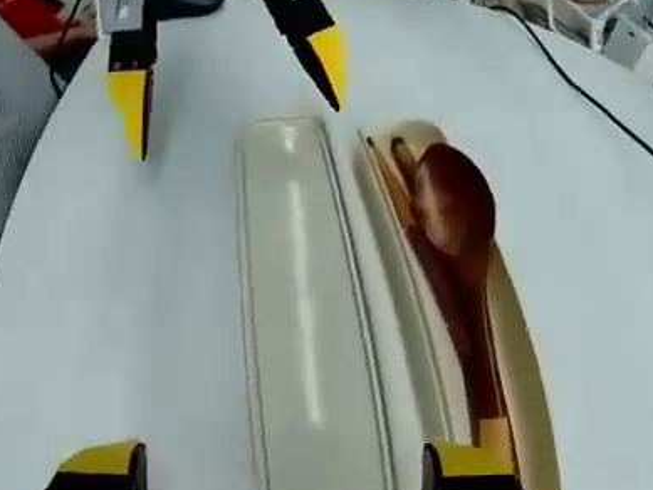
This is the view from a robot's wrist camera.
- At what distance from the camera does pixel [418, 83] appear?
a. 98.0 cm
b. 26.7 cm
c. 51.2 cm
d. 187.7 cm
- b.
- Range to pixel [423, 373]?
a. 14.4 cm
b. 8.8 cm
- a.
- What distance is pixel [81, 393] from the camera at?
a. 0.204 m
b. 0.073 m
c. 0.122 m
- c.
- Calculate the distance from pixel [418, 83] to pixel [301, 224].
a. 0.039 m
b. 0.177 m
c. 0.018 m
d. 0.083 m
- b.
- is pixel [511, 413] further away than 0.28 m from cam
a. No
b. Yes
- a.
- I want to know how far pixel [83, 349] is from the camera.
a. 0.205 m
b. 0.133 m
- b.
